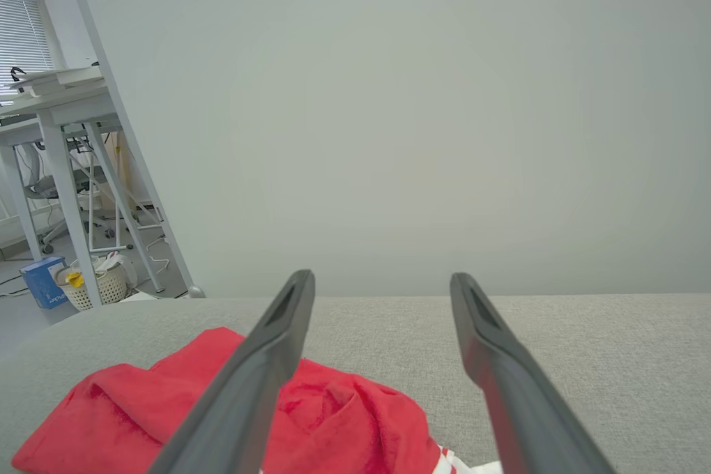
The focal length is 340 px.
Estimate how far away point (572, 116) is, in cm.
45.8
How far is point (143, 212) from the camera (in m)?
2.617
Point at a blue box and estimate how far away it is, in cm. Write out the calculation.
Position in the image: (45, 279)
Edge pixels: (40, 261), (59, 305)
Size in the image = √((59 - 40)² + (305 - 261)²) = 48 px
Actual size ≈ 19.8 cm
Depth = focal length × actual size / size in the image = 340 × 19.8 / 48 = 140.2 cm
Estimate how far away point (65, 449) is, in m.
0.261
